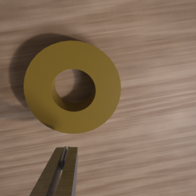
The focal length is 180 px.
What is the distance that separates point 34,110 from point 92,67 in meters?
0.053

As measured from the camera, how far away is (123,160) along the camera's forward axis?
0.175m

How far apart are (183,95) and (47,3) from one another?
13.3cm

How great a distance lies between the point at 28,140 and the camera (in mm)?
160

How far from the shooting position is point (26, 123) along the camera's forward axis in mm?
155

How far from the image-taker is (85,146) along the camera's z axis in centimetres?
16.7

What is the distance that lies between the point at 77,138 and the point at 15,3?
11.6 centimetres

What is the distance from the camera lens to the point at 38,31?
0.437 feet

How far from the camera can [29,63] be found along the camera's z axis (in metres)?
0.140

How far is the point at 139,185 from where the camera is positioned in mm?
187

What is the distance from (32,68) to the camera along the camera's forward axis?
123mm

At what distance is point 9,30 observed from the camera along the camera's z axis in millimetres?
132

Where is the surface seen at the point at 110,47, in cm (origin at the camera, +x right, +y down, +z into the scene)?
(1.0, -3.9, 14.1)

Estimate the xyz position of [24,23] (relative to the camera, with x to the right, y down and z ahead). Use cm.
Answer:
(-5.3, -5.4, 13.1)

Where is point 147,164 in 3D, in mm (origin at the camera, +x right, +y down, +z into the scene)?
(49, 66, 179)

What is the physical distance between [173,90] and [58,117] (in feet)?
0.328

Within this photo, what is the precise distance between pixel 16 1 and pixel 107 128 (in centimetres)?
12.1

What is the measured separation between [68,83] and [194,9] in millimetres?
113
